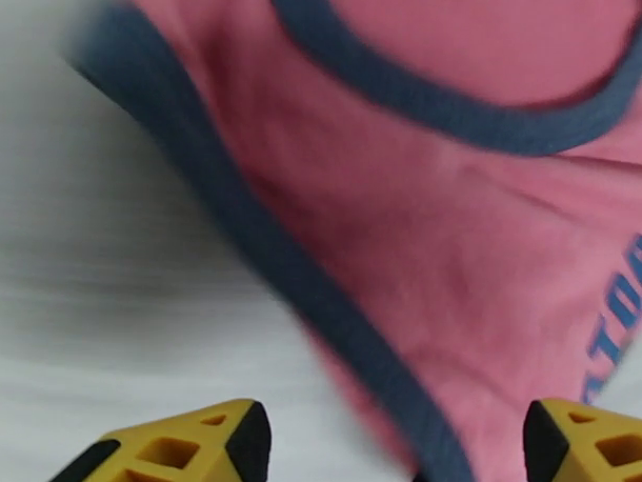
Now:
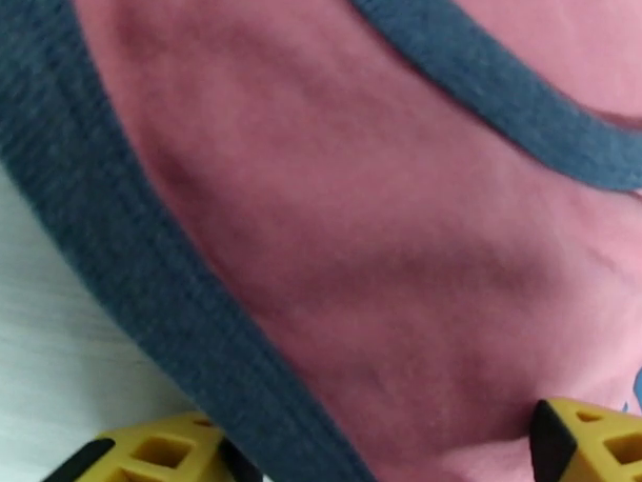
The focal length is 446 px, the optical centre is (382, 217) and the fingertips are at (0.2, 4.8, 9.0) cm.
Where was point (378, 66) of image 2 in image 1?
[357, 109]
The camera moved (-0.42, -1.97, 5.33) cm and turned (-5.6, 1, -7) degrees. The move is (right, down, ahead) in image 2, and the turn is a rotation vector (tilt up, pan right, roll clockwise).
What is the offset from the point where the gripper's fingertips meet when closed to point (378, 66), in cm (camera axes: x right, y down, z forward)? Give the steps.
Match in image 1: (357, 109)
Lens distortion: small
With the camera's turn undone = (357, 109) rotated by (5.6, -1, 7) degrees = (365, 59)
Parallax in x = 365 − 378 = -13 px
Pixels from centre = 365 − 382 = -17 px
Depth = (focal length × move right − pixels from centre × move ahead) ÷ parallax = (446 × (-0.42) − (-17) × 5.33) ÷ (-13) = (-187.32 − (-90.61)) ÷ (-13) = -96.71 ÷ (-13) = 7.4 cm
Right of the camera = (x − centre x) × depth ÷ focal length = (378 − 382) × 7.4 ÷ 446 = -0.1 cm
Down from the camera = (y − centre y) × depth ÷ focal length = (66 − 217) × 7.4 ÷ 446 = -2.5 cm
Offset = (right, down, depth) − fingertips = (-0.1, -2.5, 7.4) − (0.2, 4.8, 9.0) = (-0.3, -7.3, -1.6) cm
Would closing now pinch that exact spot? no
